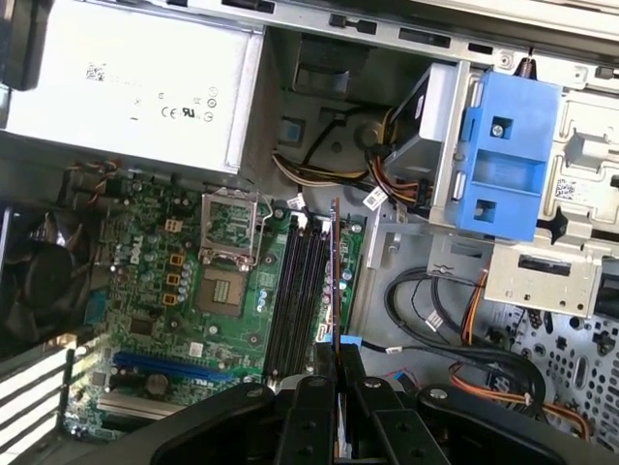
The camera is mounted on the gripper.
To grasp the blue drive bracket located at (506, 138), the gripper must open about 2 inches.
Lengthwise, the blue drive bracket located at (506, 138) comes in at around 3 inches.
